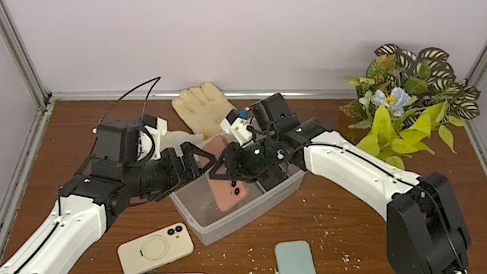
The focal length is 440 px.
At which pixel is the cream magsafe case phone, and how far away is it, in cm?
(146, 254), 93.2 cm
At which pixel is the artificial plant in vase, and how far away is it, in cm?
(404, 101), 84.3 cm
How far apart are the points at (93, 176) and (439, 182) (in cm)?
48.7
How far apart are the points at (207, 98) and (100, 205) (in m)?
0.668
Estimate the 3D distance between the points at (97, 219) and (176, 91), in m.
0.698
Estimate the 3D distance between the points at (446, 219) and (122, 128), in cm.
46.2
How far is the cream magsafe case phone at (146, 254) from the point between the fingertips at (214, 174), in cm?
22.1
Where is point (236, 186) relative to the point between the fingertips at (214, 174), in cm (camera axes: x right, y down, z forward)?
4.6, 1.9, -6.0
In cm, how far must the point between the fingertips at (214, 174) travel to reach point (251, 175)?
10.5
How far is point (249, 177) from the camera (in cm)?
86.1
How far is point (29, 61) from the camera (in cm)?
116.8
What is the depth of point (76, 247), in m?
0.549
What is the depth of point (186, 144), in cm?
75.5
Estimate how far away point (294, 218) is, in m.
0.995
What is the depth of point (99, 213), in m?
0.585
